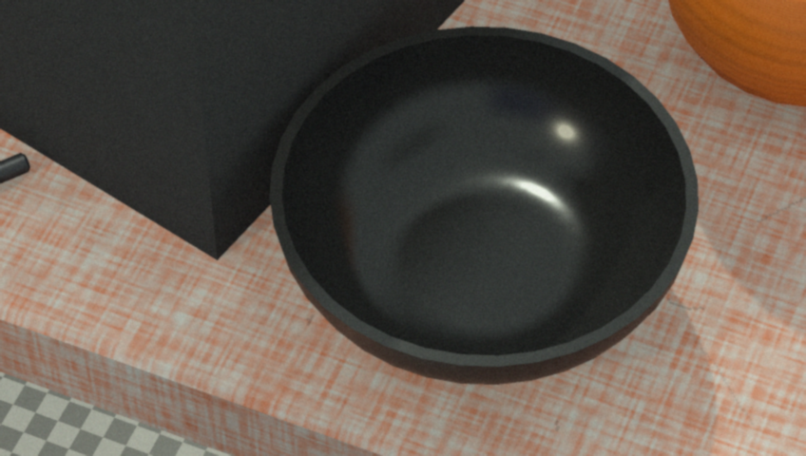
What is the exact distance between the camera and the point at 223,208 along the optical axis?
62.7 centimetres

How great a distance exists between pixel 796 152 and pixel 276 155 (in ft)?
0.462

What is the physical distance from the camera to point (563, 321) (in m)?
0.622

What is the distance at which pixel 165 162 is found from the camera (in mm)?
619

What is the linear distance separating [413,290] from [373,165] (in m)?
0.036

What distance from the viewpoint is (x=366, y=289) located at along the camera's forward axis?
626mm

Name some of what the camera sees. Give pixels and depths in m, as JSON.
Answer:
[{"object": "bowl", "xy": [484, 203], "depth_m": 0.644}]

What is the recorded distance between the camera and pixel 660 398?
2.012ft

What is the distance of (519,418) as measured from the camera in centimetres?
61.0

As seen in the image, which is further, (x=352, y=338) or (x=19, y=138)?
(x=19, y=138)

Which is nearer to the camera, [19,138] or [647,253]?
[647,253]

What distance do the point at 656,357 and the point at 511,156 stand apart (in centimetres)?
6.7

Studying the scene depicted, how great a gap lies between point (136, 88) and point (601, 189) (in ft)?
0.400

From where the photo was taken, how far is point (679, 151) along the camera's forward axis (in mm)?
616

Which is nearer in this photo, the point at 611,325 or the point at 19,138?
the point at 611,325

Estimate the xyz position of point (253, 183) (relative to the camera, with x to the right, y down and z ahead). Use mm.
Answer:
(-38, -11, 634)

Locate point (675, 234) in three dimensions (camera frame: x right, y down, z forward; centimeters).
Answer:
(6.6, 0.2, 61.1)

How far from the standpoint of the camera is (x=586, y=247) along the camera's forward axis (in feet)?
2.085
